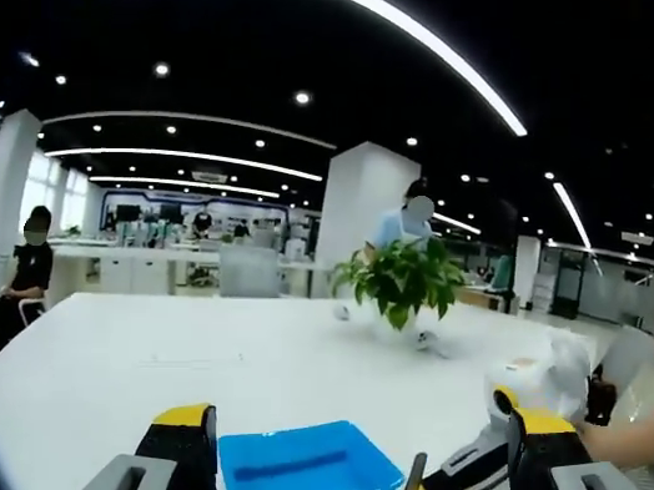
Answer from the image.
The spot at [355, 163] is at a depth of 335.7 centimeters.
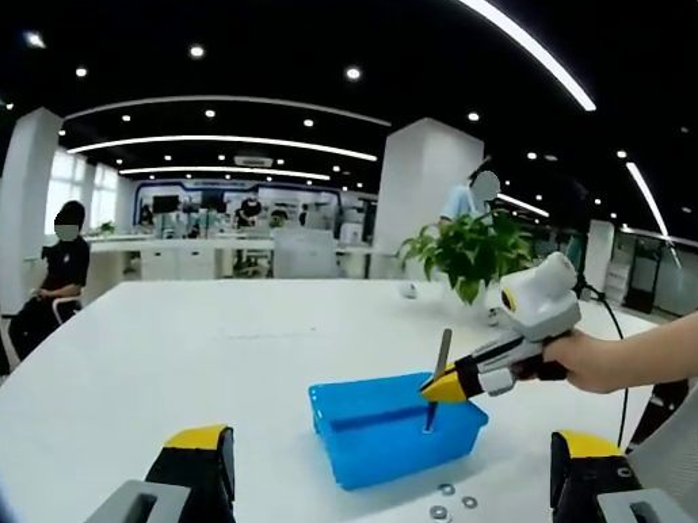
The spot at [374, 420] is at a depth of 30.6 centimeters.
